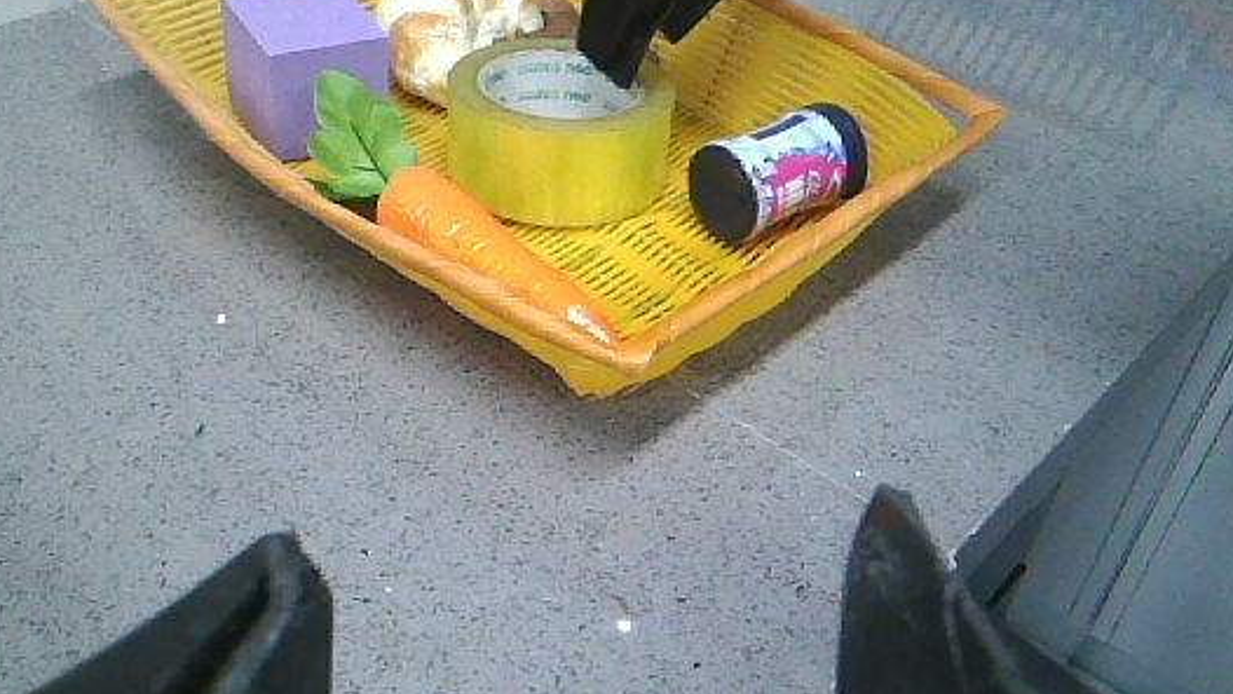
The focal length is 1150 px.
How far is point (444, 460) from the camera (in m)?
0.437
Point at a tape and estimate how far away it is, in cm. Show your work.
Position in the image: (556, 132)
Edges: (448, 128), (671, 128)
Size in pixels = 671 − 448 = 223 px
Real size ≈ 10.6 cm
Depth = focal length × real size ÷ size in pixels = 1150 × 10.6 ÷ 223 = 54.7 cm
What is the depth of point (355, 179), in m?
0.525
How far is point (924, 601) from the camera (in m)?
0.098
